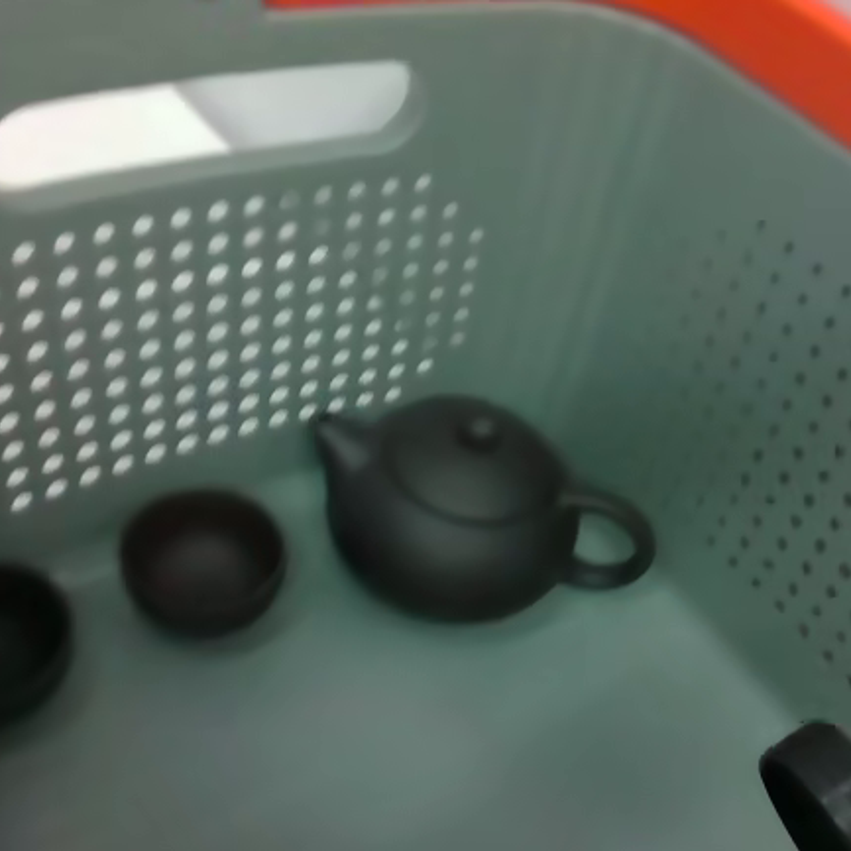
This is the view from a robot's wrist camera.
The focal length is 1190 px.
the dark teapot at x=456, y=510 camera range: 36 centimeters
object width the dark teapot at x=456, y=510: 8 centimeters
lens-to-black handle at x=588, y=574 distance: 39 centimeters
